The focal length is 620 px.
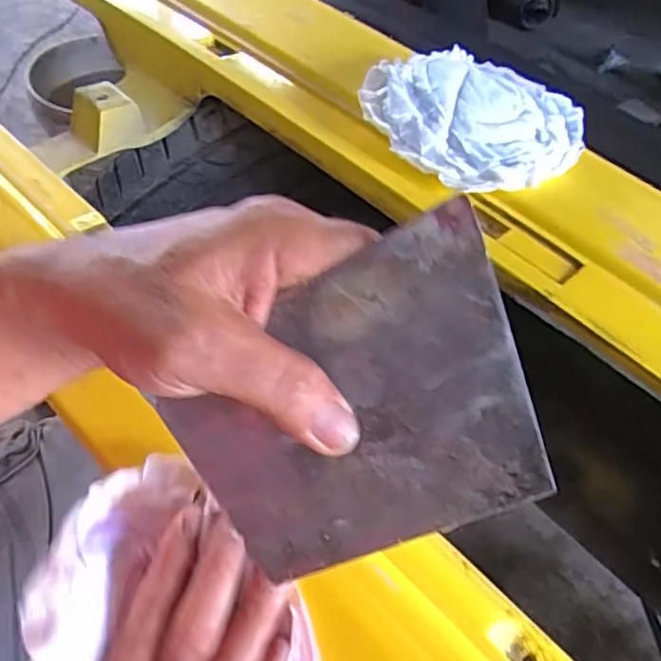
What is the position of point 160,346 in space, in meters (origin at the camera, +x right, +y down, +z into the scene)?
(-0.053, 0.005, 0.193)

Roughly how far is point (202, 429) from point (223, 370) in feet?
0.167

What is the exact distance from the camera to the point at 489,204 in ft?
1.620

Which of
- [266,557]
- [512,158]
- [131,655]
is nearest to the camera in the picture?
[266,557]

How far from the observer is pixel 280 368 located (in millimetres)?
198

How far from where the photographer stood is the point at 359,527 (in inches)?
8.69

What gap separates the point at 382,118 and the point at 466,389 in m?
0.369

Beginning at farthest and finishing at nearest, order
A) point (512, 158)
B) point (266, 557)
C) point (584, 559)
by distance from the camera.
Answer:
point (584, 559), point (512, 158), point (266, 557)

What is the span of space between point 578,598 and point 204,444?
96.9 cm

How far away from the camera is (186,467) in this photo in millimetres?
321

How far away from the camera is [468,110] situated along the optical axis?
517mm

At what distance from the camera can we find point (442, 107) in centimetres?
51.5

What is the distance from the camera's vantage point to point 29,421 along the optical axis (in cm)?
53.6

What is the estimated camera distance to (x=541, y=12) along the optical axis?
1.571 meters

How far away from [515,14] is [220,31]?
1250 millimetres

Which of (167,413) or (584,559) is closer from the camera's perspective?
(167,413)

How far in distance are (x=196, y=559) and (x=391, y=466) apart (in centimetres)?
12.8

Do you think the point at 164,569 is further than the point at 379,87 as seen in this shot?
No

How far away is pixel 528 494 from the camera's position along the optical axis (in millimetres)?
198

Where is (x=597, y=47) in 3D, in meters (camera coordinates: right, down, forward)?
(1.089, -1.151, 2.510)

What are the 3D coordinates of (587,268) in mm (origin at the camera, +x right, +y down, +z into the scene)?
(195, -47, 468)

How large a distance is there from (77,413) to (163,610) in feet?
0.402

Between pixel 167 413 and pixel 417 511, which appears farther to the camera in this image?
pixel 167 413
